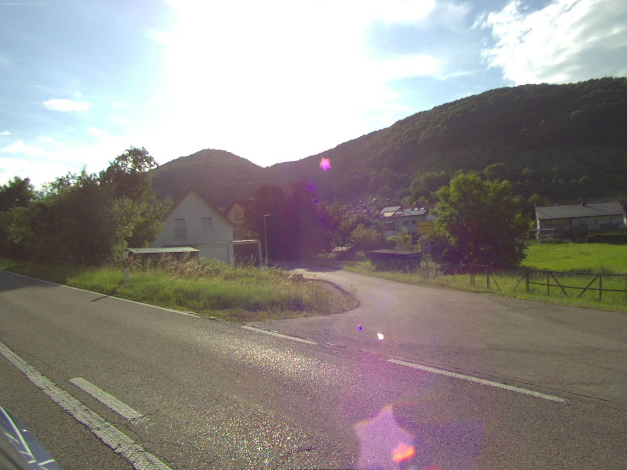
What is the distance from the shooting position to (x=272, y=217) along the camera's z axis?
4652 cm

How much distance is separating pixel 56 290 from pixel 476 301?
12.3 meters

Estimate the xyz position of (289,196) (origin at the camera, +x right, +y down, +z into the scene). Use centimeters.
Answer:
(-296, -475, 4955)

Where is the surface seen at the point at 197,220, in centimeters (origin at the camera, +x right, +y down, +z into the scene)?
(-1245, -154, 4247)

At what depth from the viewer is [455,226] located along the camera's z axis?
112 feet

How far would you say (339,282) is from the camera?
2087cm

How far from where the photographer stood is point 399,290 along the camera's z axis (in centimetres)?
1557

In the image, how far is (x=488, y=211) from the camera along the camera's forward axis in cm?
3242

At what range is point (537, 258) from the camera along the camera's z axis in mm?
44441

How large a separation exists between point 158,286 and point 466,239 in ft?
95.7

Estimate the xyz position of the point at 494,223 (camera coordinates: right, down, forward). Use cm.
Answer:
(1568, -97, 3330)

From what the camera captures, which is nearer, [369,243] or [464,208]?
[464,208]

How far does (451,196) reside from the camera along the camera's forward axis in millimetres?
38779

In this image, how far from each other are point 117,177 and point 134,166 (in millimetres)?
3162

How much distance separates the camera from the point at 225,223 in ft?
143

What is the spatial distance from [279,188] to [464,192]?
2410 centimetres

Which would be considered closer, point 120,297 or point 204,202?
point 120,297

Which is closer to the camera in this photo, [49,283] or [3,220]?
[49,283]

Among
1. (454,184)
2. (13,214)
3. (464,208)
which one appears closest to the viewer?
(464,208)

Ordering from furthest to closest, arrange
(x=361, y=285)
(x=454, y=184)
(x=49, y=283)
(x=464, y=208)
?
(x=454, y=184) > (x=464, y=208) > (x=361, y=285) > (x=49, y=283)

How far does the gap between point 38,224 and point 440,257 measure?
1232 inches

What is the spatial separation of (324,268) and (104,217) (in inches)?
722

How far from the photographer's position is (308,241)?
45.0 metres
